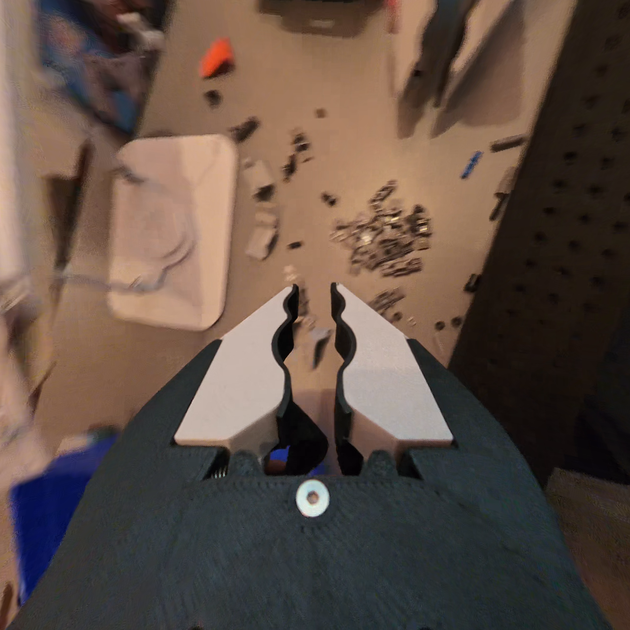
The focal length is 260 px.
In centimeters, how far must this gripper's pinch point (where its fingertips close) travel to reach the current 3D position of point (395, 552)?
12.2

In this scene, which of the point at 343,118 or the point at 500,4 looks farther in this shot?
the point at 343,118

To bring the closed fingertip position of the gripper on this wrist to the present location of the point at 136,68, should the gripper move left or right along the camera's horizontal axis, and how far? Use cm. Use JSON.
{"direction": "left", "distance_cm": 21.0}

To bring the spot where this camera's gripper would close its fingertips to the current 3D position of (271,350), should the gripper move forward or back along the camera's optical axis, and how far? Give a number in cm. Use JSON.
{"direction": "back", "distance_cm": 6.2}

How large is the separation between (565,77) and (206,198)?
345mm

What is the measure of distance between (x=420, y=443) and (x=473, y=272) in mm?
230

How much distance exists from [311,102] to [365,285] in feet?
0.662

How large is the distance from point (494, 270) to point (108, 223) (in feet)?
1.481

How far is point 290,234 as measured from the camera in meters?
0.288

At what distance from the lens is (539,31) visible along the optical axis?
0.746 ft

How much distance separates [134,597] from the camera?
1.52 inches

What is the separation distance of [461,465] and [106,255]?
1.442ft

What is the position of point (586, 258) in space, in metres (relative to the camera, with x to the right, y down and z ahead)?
(0.211, -0.044, 0.206)

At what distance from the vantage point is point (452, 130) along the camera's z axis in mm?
246

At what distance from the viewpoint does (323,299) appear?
281 mm

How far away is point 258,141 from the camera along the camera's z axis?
294 mm

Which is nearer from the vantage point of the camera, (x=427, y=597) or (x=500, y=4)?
(x=427, y=597)

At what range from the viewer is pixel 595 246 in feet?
0.670

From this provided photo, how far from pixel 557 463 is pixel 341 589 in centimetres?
27.3

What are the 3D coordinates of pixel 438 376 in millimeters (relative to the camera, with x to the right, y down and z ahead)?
(37, 19, 80)

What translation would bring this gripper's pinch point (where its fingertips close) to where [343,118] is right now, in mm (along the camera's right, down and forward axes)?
(29, -186, 119)

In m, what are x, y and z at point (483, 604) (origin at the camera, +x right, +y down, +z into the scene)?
(0.024, 0.042, 0.038)

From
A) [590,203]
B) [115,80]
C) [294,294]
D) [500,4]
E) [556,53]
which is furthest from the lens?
[115,80]

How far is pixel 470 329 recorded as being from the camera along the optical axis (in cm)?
23.4

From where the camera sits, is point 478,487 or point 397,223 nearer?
point 478,487

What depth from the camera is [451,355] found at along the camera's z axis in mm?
251

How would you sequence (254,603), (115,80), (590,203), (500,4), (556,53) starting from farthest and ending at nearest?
(115,80), (556,53), (590,203), (500,4), (254,603)
